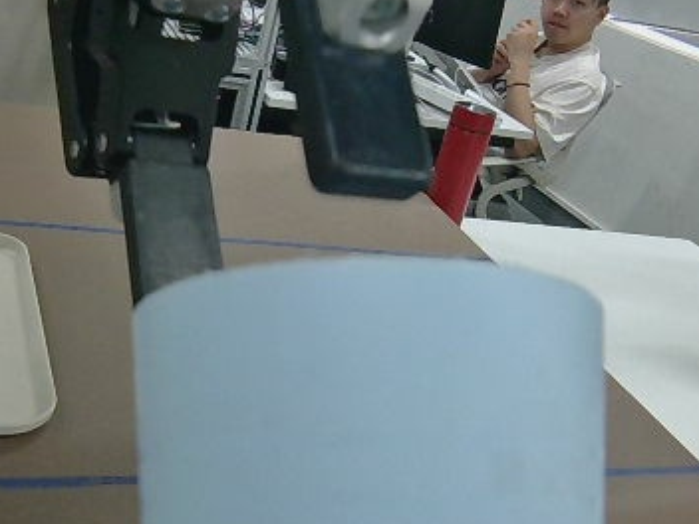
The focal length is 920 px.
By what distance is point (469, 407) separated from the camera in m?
0.101

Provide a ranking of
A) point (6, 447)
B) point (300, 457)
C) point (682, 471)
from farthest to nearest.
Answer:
point (682, 471) → point (6, 447) → point (300, 457)

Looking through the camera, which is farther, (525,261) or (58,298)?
(525,261)

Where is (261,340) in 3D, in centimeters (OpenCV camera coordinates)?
(-1.0, 0.9, 10.0)

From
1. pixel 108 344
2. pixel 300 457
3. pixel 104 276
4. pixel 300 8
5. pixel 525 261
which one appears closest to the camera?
pixel 300 457

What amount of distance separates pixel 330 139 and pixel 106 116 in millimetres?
127

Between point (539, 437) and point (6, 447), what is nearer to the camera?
point (539, 437)

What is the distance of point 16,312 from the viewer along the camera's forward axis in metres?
0.774

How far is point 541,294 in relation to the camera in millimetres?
108

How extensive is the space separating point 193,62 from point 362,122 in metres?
0.114

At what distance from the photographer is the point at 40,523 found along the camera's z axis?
0.564 m

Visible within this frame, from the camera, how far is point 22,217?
3.101 ft

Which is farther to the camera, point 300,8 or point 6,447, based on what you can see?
point 6,447

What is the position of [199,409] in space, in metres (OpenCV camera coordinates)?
(-0.017, 0.017, 0.103)

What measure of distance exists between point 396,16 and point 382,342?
122mm

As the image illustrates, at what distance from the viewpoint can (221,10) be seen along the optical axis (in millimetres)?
282

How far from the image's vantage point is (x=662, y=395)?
117.1 cm

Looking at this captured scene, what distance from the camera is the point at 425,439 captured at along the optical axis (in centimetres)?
9.9

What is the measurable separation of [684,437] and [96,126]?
0.949 meters

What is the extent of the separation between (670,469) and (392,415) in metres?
0.785

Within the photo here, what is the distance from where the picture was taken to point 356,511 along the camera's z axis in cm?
9.7

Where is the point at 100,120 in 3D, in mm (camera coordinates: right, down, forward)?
(-84, -48, 303)
